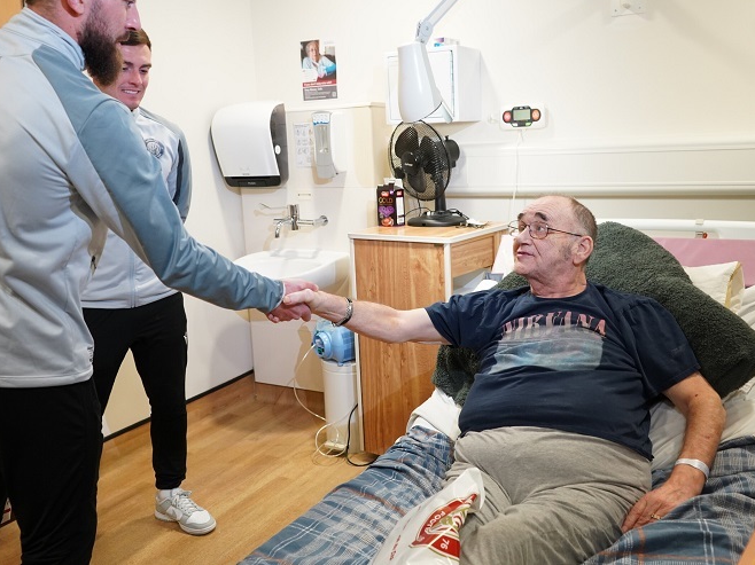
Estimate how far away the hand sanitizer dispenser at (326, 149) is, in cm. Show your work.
Edge pixels: (320, 111), (327, 180)
Physical size ≈ 32.6 cm
Apparent size = sqrt((327 - 320)^2 + (180 - 111)^2) = 69 px
Focal length ≈ 720 px
Distance from the camera = focal length * physical size / apparent size = 720 * 32.6 / 69 = 340.2 cm
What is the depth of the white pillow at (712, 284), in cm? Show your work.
Edge pixels: (685, 272), (743, 272)
Physical size ≈ 17.0 cm
Apparent size = 743 - 685 = 58 px
Distance from the camera = focal length * physical size / apparent size = 720 * 17.0 / 58 = 211.0 cm
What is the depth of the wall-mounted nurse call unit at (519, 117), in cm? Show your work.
Edge pixels: (498, 116), (546, 116)
Physical size ≈ 21.1 cm
Apparent size = 546 - 498 = 48 px
Distance from the camera = focal length * physical size / apparent size = 720 * 21.1 / 48 = 316.5 cm
